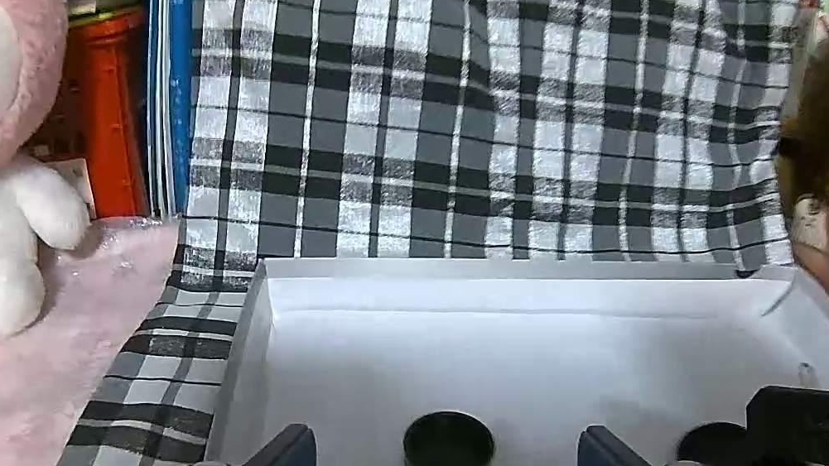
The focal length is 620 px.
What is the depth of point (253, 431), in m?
0.22
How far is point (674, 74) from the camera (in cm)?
36.4
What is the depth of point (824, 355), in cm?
29.0
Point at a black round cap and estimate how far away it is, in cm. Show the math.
Location: (446, 447)
Edge pixels: (403, 452), (493, 452)
Span in the image = 493 - 403 = 90 px
Physical span ≈ 3.3 cm
Depth = focal length · physical span / span in the image = 620 · 3.3 / 90 = 22.7 cm
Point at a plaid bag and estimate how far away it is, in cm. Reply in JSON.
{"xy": [455, 47], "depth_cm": 32.5}
